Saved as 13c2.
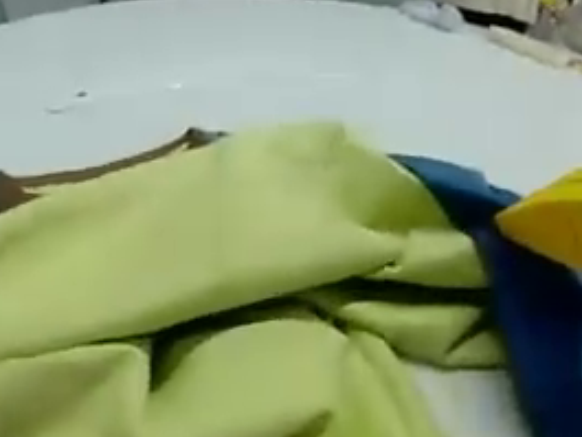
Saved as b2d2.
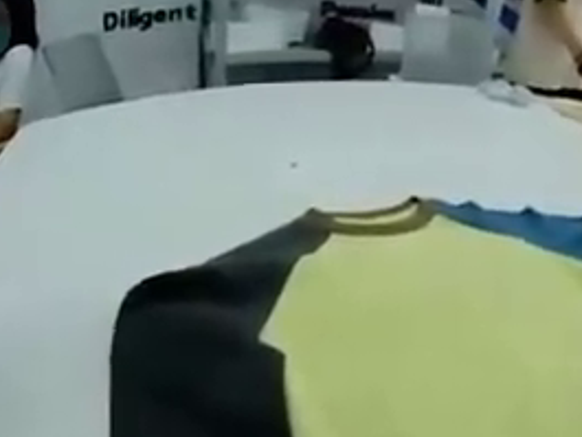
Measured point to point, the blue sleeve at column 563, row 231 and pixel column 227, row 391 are 400 mm apart.
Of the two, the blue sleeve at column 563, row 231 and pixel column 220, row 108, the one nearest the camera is the blue sleeve at column 563, row 231.
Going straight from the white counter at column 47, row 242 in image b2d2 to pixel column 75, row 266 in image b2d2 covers 78 mm.
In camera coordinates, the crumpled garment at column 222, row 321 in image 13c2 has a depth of 147 mm.
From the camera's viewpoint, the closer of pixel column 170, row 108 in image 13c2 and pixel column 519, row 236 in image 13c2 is pixel column 519, row 236 in image 13c2.
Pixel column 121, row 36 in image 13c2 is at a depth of 557 mm.
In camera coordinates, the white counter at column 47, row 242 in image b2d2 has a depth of 447 mm.
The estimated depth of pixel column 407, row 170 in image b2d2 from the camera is 597 mm.
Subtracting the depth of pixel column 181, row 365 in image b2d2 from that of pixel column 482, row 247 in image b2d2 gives 141 mm.
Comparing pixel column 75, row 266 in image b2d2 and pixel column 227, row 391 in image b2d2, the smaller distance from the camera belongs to pixel column 227, row 391 in image b2d2.
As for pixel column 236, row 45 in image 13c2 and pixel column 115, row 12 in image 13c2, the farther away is pixel column 115, row 12 in image 13c2.
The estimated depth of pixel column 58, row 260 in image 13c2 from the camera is 164 mm.
